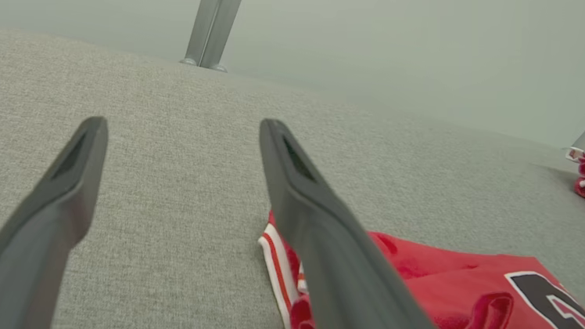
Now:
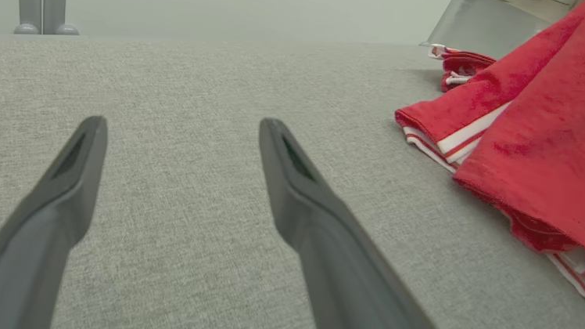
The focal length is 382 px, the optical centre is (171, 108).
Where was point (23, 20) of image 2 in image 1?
[187, 55]
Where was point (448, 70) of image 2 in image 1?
[583, 174]
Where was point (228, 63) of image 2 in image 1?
[375, 124]
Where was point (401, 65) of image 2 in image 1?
[536, 160]
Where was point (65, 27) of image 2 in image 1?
[218, 66]
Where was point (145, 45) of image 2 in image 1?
[306, 96]
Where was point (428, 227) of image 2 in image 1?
hidden
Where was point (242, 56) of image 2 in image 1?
[386, 121]
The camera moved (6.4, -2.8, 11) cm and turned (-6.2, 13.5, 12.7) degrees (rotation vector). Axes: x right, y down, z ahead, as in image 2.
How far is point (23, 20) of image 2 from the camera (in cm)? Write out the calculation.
In image 1: (187, 55)
Lens distortion: small
With the camera's turn undone = (187, 55) rotated by (6.2, -13.5, -12.7) degrees = (79, 18)
Disparity in x = 79 − 23 = 56 px
Pixels from centre = 79 − 171 = -92 px
Depth = (focal length × move right − pixels from centre × move ahead) ÷ disparity = (382 × 6.4 − (-92) × 11) ÷ 56 = (2444.8 − (-1012)) ÷ 56 = 3456.8 ÷ 56 = 61.7 cm
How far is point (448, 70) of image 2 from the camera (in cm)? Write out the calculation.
In image 1: (583, 174)
Lens distortion: too large to triangulate
Depth ≈ 41.6 cm
